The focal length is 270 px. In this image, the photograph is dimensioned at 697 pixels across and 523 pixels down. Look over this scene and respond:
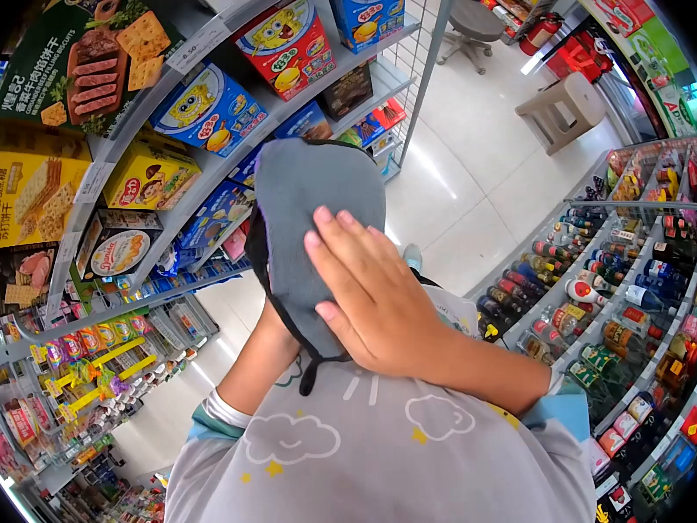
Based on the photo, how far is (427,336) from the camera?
22.9cm

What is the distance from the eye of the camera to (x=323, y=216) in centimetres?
20.6

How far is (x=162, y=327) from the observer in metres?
1.21

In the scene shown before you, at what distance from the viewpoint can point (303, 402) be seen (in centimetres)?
24.3

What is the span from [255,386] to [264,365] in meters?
0.03

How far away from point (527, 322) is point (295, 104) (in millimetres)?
1167

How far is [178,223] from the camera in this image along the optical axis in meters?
0.37

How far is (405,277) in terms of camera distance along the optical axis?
0.24 meters

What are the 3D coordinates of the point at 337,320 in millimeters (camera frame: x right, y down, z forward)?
(-10, 51, 227)

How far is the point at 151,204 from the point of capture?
0.31 meters

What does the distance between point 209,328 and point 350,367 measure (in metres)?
1.52

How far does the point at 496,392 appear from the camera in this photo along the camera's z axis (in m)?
0.24

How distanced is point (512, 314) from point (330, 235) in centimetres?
124.4

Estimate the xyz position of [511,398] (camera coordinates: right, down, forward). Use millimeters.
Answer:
(192, 161, 241)

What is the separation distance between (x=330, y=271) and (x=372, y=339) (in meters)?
0.07

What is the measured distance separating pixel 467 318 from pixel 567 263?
47.44 inches

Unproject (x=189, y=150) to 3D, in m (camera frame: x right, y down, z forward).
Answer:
(-0.256, -0.180, 0.349)

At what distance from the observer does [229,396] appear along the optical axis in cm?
29.0
